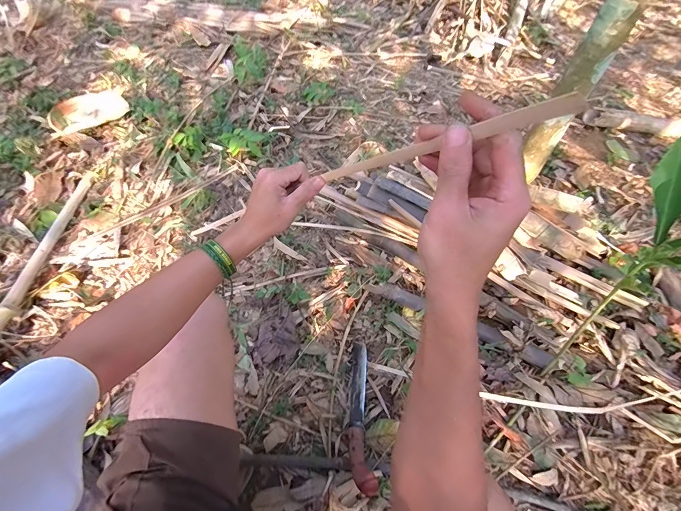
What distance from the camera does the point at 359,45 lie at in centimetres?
184.9

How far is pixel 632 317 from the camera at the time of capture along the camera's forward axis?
978 mm

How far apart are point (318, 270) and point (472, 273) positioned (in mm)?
811

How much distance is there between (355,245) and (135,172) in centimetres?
84.6

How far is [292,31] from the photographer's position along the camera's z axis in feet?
5.963

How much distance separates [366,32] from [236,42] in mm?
726

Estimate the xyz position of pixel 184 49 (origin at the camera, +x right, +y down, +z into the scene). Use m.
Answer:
(-0.798, -1.050, 1.722)

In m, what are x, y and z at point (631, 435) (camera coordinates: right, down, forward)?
(0.712, 0.440, 0.821)

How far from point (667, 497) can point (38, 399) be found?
3.847ft

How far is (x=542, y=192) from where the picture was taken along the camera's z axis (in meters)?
0.990

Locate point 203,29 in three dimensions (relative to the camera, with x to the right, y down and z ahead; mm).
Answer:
(-757, -1248, 1863)

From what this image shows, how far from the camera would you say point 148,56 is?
165.4cm

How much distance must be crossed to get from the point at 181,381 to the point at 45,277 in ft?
2.411

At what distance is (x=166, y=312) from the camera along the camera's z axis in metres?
0.404

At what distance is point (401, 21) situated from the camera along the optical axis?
6.605 feet

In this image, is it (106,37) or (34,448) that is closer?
(34,448)

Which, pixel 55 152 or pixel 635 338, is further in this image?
pixel 55 152

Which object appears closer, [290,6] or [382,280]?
[382,280]

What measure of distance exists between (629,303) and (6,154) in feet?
7.017

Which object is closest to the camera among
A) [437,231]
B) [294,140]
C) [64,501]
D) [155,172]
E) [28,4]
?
[437,231]

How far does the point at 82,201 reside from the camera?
1133 mm

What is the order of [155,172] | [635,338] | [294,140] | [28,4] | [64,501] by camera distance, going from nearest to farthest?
[64,501], [635,338], [155,172], [294,140], [28,4]

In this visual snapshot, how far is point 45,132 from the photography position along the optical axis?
1.319 metres
